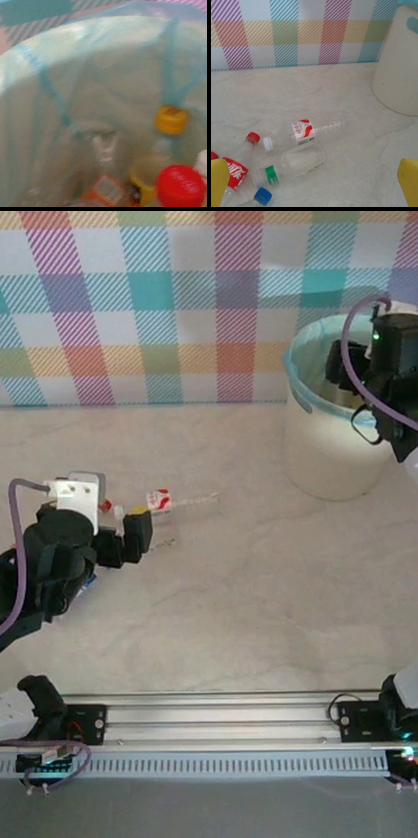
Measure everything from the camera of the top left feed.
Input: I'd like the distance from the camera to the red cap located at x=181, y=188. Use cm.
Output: ~20.5 centimetres
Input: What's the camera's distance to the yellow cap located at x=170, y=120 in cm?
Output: ~35.3 centimetres
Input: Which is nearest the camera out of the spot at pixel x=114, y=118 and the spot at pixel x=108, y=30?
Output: The spot at pixel x=108, y=30
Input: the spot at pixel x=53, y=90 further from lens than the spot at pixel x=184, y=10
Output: Yes
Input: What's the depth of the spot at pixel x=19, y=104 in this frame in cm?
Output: ~32.5 centimetres
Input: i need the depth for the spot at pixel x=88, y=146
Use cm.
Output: ~39.8 centimetres
